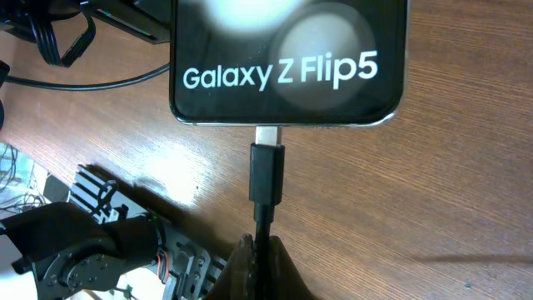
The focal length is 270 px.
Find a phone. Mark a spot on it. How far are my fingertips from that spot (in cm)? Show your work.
Where the fingertips would meet: pixel (263, 248), depth ≈ 9.5 cm
Phone: pixel (281, 62), depth ≈ 7.4 cm
Ahead = object depth - fingertip depth = 7.4 - 9.5 = -2.1 cm
Right of the fingertips ≈ 0.5 cm
Down from the fingertips ≈ -5.9 cm
Straight-line distance = √(ahead² + right² + down²) = √((-2.1)² + 0.5² + (-5.9)²) = 6.3 cm
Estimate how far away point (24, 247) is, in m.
0.22
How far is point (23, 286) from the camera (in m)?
0.21
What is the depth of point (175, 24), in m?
0.09
